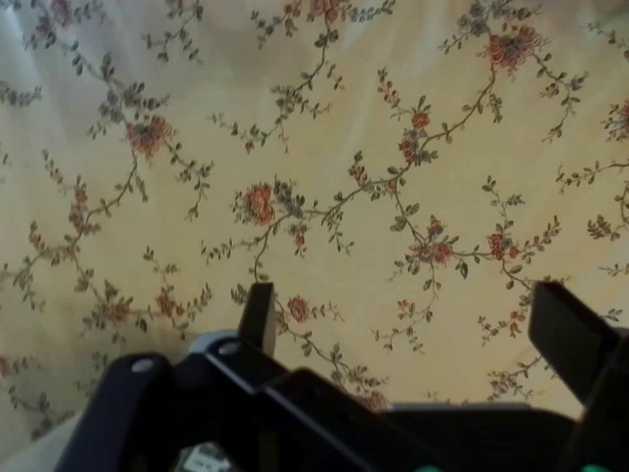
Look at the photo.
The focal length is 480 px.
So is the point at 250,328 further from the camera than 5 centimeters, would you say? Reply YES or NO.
YES
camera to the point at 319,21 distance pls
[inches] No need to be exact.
approx. 17 inches
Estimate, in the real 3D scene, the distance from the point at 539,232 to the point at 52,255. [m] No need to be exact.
approx. 0.49 meters
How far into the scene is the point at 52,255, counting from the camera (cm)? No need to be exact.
approx. 52 centimeters
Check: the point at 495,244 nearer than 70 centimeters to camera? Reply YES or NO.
YES
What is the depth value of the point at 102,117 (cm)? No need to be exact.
approx. 49 centimeters
